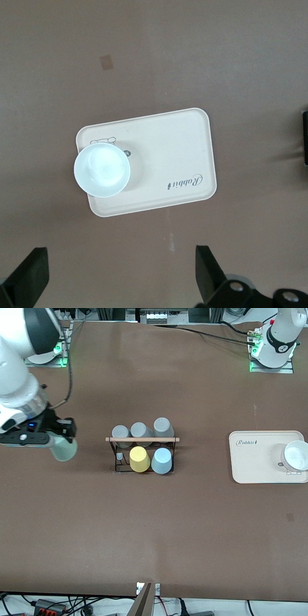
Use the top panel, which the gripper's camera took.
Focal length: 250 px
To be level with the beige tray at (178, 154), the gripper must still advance 423 mm.
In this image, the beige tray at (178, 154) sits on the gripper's right.
